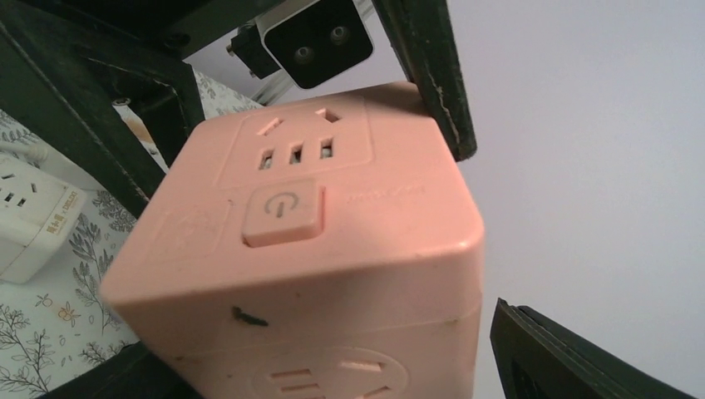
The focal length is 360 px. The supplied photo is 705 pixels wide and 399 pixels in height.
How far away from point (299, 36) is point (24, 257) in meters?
0.226

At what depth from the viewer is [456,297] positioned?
0.175 ft

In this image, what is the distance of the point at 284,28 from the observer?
14.5 cm

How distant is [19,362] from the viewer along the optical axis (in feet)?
0.731

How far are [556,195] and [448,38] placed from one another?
55.0 centimetres

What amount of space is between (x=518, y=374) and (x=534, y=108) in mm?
572

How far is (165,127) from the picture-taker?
115 millimetres

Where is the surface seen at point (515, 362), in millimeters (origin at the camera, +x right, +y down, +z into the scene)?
(41, 41, 90)

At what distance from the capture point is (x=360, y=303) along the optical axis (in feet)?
0.175

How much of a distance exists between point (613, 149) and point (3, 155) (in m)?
0.665

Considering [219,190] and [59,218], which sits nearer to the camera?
[219,190]

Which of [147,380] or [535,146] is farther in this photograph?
[535,146]

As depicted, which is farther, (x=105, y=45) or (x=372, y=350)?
(x=105, y=45)

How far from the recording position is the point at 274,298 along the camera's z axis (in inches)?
2.06

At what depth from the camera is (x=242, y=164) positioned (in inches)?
2.87

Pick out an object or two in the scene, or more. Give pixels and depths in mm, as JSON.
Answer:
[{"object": "cube", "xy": [316, 250], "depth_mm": 52}]

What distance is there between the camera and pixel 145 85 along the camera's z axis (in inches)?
4.20

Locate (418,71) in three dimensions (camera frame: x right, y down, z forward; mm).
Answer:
(13, -26, 71)
